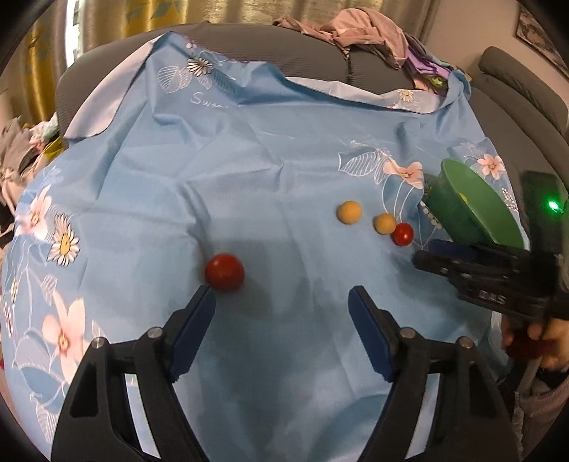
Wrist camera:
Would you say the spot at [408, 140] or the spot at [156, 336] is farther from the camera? spot at [408, 140]
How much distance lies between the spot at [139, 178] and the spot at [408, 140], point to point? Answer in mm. 484
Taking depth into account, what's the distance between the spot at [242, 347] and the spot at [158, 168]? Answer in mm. 233
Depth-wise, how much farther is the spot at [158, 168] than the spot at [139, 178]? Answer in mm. 44
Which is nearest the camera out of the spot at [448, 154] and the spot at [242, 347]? spot at [242, 347]
